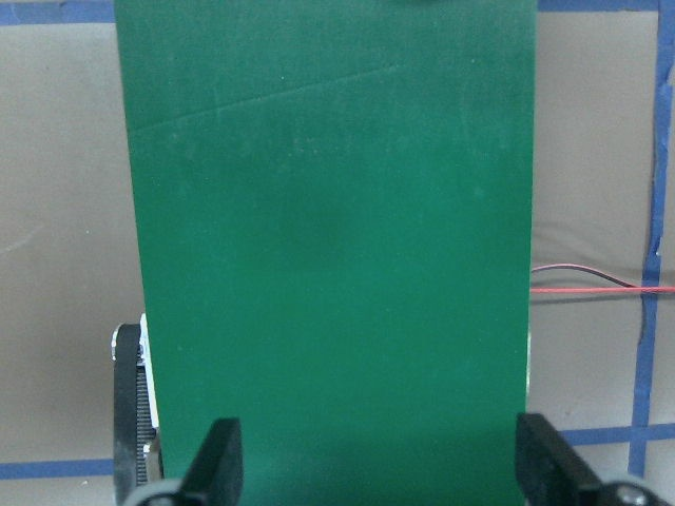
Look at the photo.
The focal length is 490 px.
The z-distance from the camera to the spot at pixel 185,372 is nineteen centimetres.
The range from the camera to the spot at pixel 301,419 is twenty centimetres.
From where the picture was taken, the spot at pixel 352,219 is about eighteen centimetres away.
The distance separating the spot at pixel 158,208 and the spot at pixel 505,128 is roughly thirteen centimetres.
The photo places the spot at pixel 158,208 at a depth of eighteen centimetres.
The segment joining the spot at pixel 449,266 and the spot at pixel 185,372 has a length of eleven centimetres.
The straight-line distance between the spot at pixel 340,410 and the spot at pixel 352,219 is eight centimetres.
